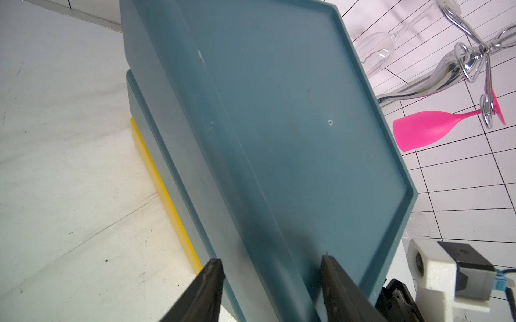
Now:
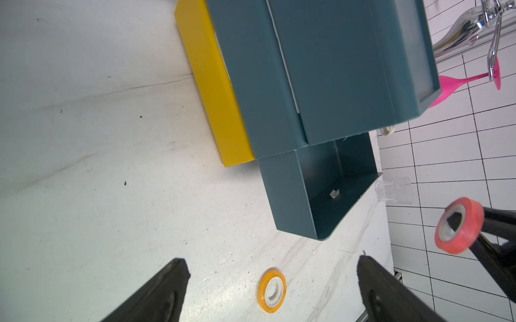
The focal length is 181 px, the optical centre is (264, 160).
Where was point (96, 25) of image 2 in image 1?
[55, 187]
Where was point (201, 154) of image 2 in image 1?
[175, 273]
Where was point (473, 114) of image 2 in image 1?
[485, 134]
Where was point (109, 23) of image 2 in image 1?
[68, 178]
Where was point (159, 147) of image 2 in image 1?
[127, 284]
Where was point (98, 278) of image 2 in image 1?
out of view
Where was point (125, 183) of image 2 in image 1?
out of view
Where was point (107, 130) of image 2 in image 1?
[70, 291]
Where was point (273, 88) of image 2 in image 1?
hidden
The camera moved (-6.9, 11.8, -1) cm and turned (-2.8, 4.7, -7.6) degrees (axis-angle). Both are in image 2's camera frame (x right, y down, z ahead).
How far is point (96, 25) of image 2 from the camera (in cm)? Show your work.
In image 1: (55, 187)
Lens distortion: small, but non-square pixels can throw off triangulation
Depth by eye ~ 18.8 cm
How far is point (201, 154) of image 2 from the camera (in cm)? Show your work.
In image 1: (175, 273)
Lens distortion: small, but non-square pixels can throw off triangulation
Depth by eye ~ 24.5 cm
